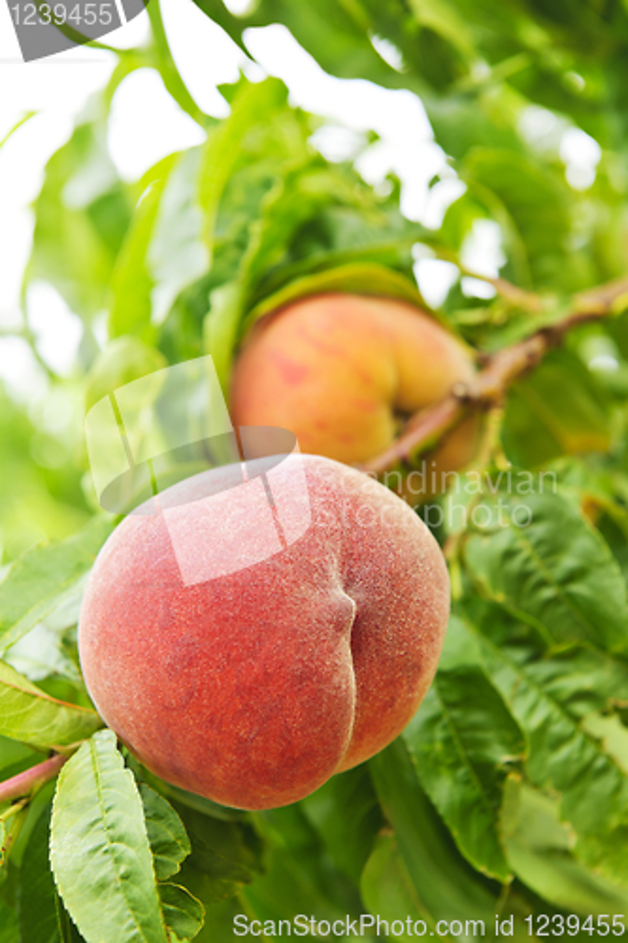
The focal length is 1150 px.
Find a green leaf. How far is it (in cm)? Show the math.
Pixel: (466, 761)
Edge pixels: (453, 668), (483, 872)
Size in the image = √((483 − 453)² + (872 − 668)²) = 206 px
Actual size ≈ 5.2 cm
Depth = focal length × actual size ÷ size in the image = 1150 × 5.2 ÷ 206 = 29.0 cm
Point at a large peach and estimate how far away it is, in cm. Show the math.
Pixel: (264, 628)
Edge pixels: (102, 711), (434, 542)
Size in the image = √((434 − 102)² + (711 − 542)²) = 373 px
Actual size ≈ 7.5 cm
Depth = focal length × actual size ÷ size in the image = 1150 × 7.5 ÷ 373 = 23.1 cm
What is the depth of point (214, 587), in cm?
22.7
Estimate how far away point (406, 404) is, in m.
0.359
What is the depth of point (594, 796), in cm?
30.3
